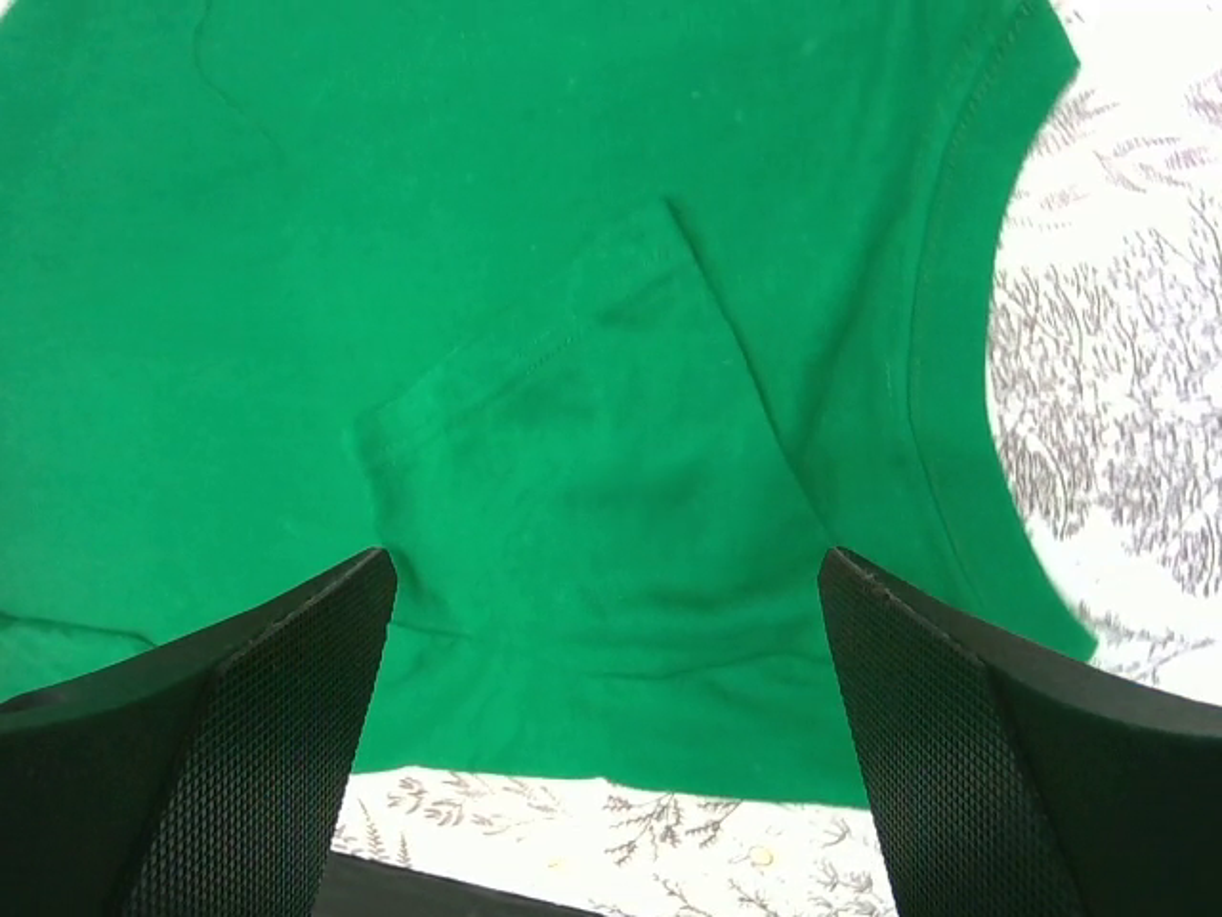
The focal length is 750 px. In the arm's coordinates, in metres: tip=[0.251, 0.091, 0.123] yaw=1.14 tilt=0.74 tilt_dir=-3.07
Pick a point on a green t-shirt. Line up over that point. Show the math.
Green t-shirt: at (583, 304)
Going straight down, the gripper lands at: (745, 454)
Error right in the picture ≈ -0.057 m
Error up in the picture ≈ 0.048 m
Picture right, in the arm's axes = (cos(yaw), sin(yaw)) = (cos(1.14), sin(1.14)) = (0.418, 0.909)
Picture up, in the arm's axes = (-sin(yaw), cos(yaw)) = (-0.909, 0.418)
Move = error right * picture right + error up * picture up = -0.057 * (0.418, 0.909) + 0.048 * (-0.909, 0.418) = (-0.067, -0.032) m
Goal = tip + move = (0.251, 0.091) + (-0.067, -0.032) = (0.184, 0.059) m
Length of the move = sqrt((-0.067)^2 + (-0.032)^2) = 0.074 m
Already lined up (within 0.02 m)? 0.074 >= 0.02, so no
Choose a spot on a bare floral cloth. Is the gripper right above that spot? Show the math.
Bare floral cloth: at (1104, 342)
Going straight down, the gripper lands at: (745, 454)
Error right in the picture ≈ 0.097 m
Error up in the picture ≈ 0.039 m
Picture right, in the arm's axes = (cos(yaw), sin(yaw)) = (cos(1.14), sin(1.14)) = (0.418, 0.909)
Picture up, in the arm's axes = (-sin(yaw), cos(yaw)) = (-0.909, 0.418)
Move = error right * picture right + error up * picture up = 0.097 * (0.418, 0.909) + 0.039 * (-0.909, 0.418) = (0.005, 0.104) m
Goal = tip + move = (0.251, 0.091) + (0.005, 0.104) = (0.256, 0.195) m
Length of the move = sqrt(0.005^2 + 0.104^2) = 0.104 m
Lined up (within 0.02 m)? 0.104 >= 0.02, so no
